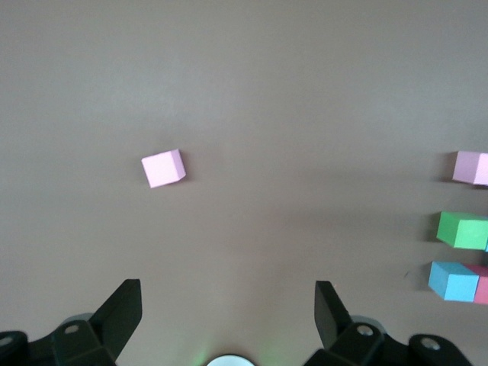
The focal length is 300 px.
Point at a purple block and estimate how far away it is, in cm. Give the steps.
Pixel: (471, 164)
Endpoints: (470, 182), (472, 152)
Apparent span = √((472 − 470)² + (182 − 152)²) = 30 px
Actual span ≈ 6.0 cm
Depth = focal length × actual span / apparent span = 300 × 6.0 / 30 = 60.0 cm
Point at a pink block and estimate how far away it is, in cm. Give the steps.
Pixel: (163, 168)
Endpoints: (146, 173), (182, 163)
Apparent span = √((182 − 146)² + (173 − 163)²) = 37 px
Actual span ≈ 7.6 cm
Depth = focal length × actual span / apparent span = 300 × 7.6 / 37 = 61.6 cm
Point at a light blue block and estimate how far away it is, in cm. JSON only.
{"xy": [454, 282], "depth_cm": 60.3}
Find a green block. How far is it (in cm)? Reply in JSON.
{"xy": [463, 230], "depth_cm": 58.1}
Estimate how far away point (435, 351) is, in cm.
9.2
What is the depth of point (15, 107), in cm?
63.6
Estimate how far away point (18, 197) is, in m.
0.676
